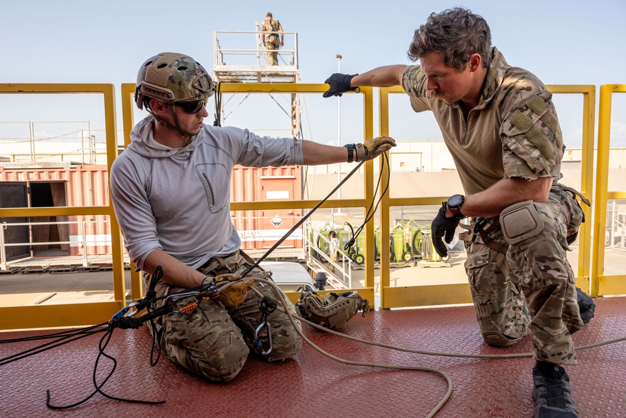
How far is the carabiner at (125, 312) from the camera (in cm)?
166.2
